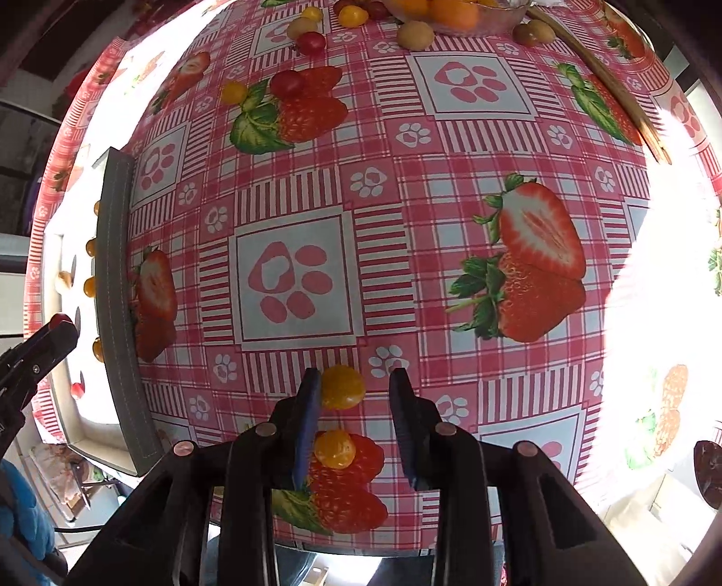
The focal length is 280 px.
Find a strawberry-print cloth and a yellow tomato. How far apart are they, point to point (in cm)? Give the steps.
Strawberry-print cloth: pixel (321, 253), depth ≈ 14.1 cm
Yellow tomato: pixel (342, 385), depth ≈ 12.3 cm
Gap across the image ≈ 6.5 cm
Depth gap = 14.1 - 12.3 = 1.8 cm
Distance = sqrt(gap across the image^2 + depth gap^2) = sqrt(6.5^2 + 1.8^2) = 6.7 cm
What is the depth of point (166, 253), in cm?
16.5
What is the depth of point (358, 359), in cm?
13.7
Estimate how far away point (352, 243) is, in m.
0.138
